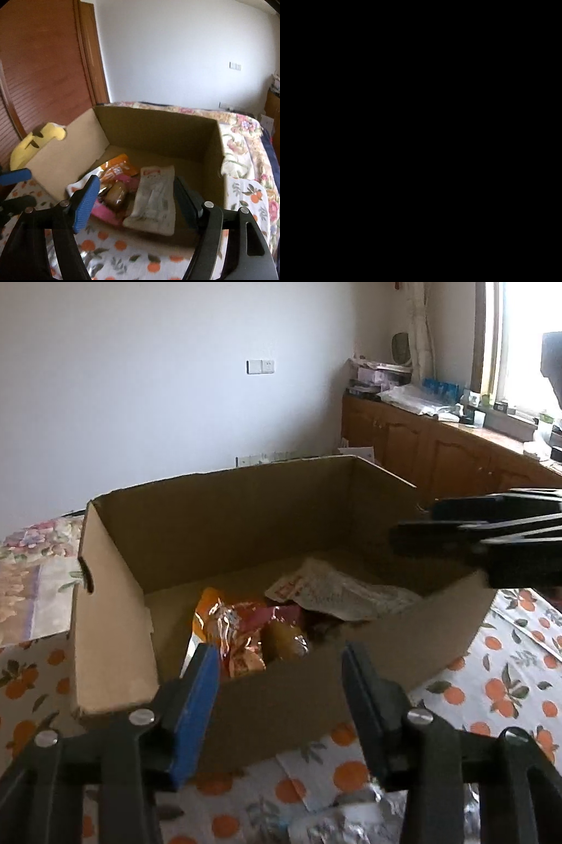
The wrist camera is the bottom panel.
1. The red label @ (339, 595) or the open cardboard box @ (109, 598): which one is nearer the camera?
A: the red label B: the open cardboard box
B: the open cardboard box
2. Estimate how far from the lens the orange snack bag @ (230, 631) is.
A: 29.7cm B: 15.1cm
A: 29.7cm
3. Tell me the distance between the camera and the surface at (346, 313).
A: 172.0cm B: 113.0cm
A: 172.0cm
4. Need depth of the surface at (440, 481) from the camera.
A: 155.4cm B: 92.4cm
A: 155.4cm
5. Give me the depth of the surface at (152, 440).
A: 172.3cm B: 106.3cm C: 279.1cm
A: 172.3cm
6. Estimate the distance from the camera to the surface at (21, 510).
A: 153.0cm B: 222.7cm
A: 153.0cm
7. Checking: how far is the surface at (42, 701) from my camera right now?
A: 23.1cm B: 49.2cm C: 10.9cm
A: 23.1cm
